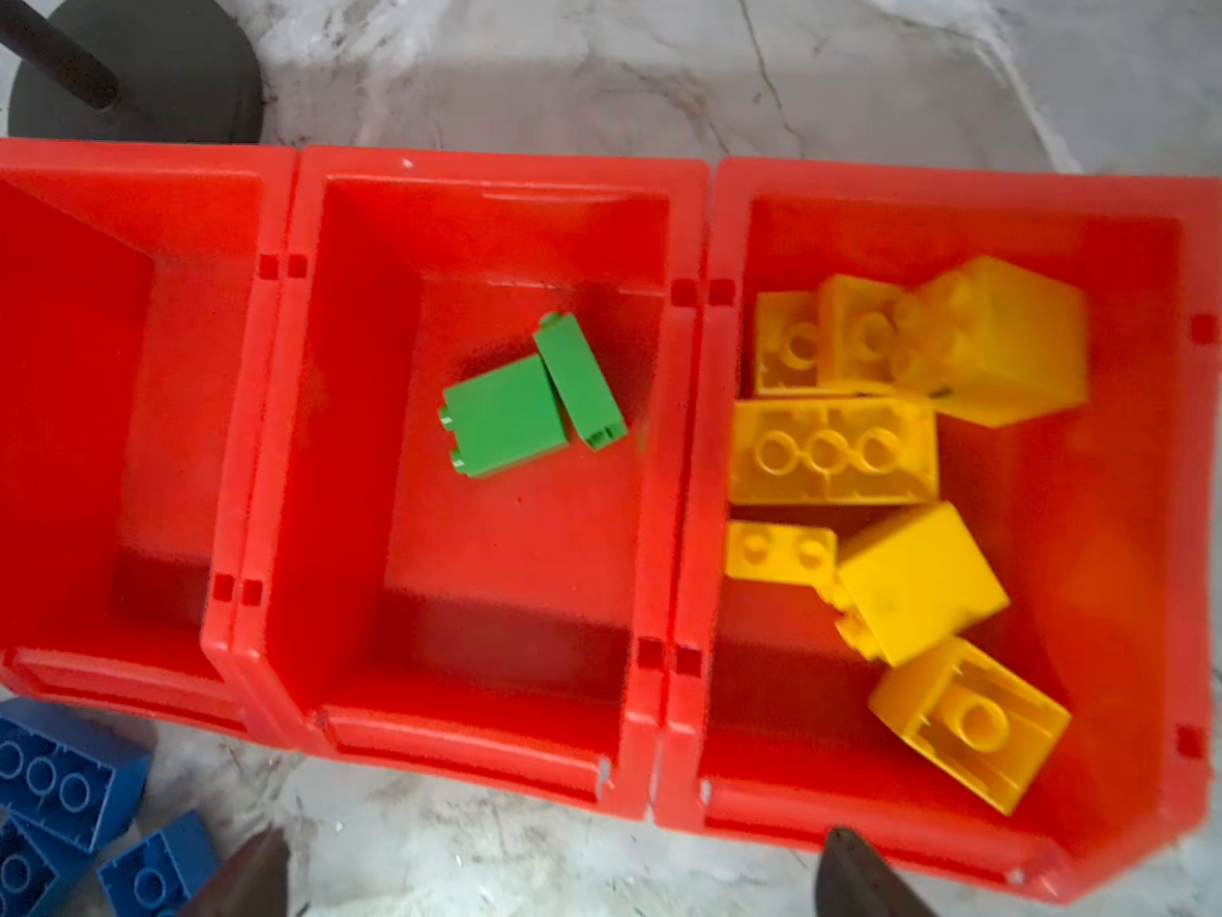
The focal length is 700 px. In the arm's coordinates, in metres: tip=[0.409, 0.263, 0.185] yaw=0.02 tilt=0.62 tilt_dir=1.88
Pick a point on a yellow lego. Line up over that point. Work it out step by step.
Yellow lego: at (952, 699)
Going straight down, the gripper lands at: (615, 726)
Error right in the picture ≈ 0.091 m
Error up in the picture ≈ 0.003 m
Picture right, in the arm's axes = (cos(yaw), sin(yaw)) = (cos(0.02), sin(0.02)) = (1.000, 0.020)
Picture up, in the arm's axes = (-sin(yaw), cos(yaw)) = (-0.020, 1.000)
Move = error right · picture right + error up · picture up = 0.091 · (1.000, 0.020) + 0.003 · (-0.020, 1.000) = (0.091, 0.005) m
Goal = tip + move = (0.409, 0.263) + (0.091, 0.005) = (0.500, 0.268) m
Distance to move = √(0.091² + 0.005²) = 0.091 m
Lined up to begin with (within 0.02 m)? 0.091 ≥ 0.02, so no
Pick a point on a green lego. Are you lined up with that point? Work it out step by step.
Green lego: at (564, 350)
Going straight down, the gripper lands at: (615, 726)
Error right in the picture ≈ -0.020 m
Error up in the picture ≈ 0.105 m
Picture right, in the arm's axes = (cos(yaw), sin(yaw)) = (cos(0.02), sin(0.02)) = (1.000, 0.020)
Picture up, in the arm's axes = (-sin(yaw), cos(yaw)) = (-0.020, 1.000)
Move = error right · picture right + error up · picture up = -0.020 · (1.000, 0.020) + 0.105 · (-0.020, 1.000) = (-0.022, 0.105) m
Goal = tip + move = (0.409, 0.263) + (-0.022, 0.105) = (0.387, 0.368) m
Distance to move = √((-0.022)² + 0.105²) = 0.107 m
Lined up (within 0.02 m)? 0.107 ≥ 0.02, so no
